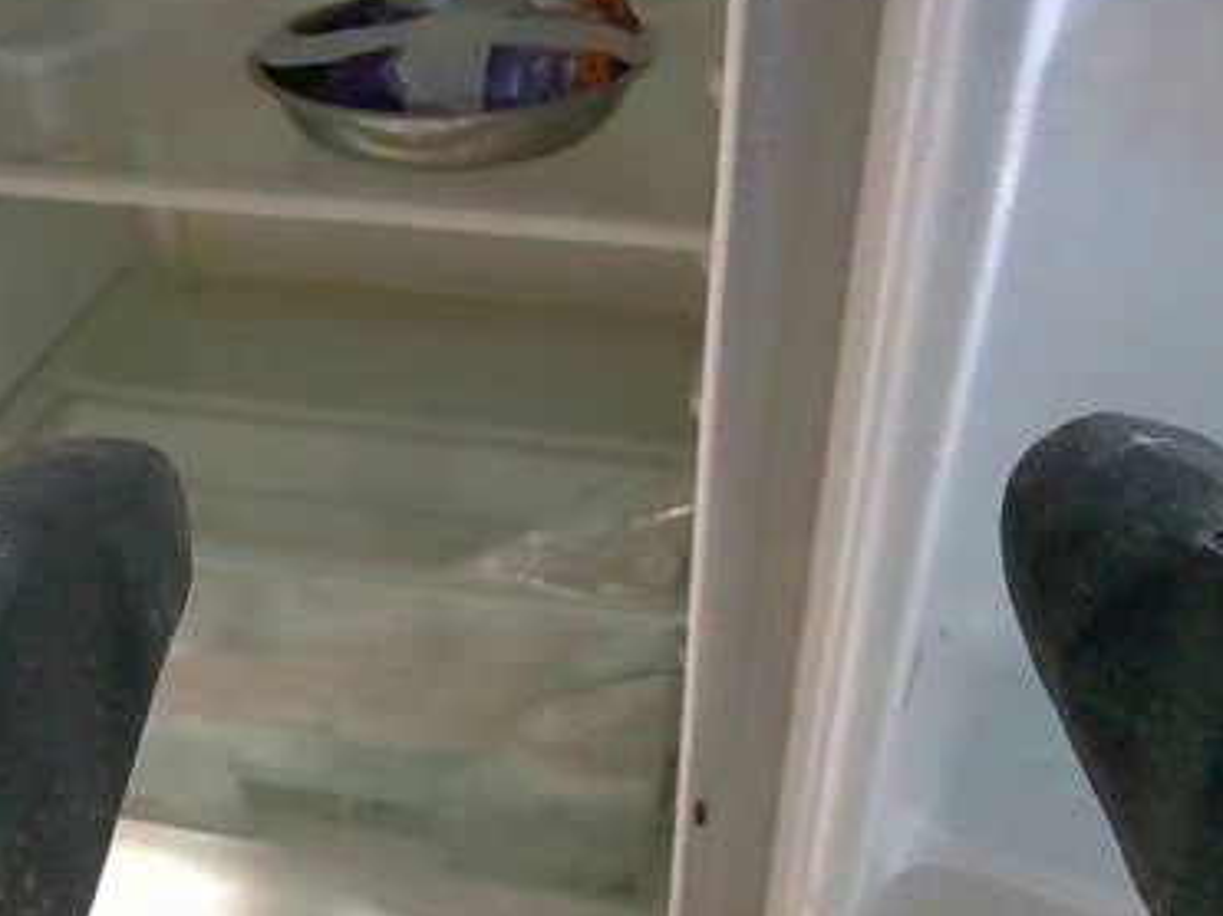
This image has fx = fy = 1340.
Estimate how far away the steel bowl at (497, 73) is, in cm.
50.7
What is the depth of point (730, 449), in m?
0.343
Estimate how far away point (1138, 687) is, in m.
0.085
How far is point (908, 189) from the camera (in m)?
0.191
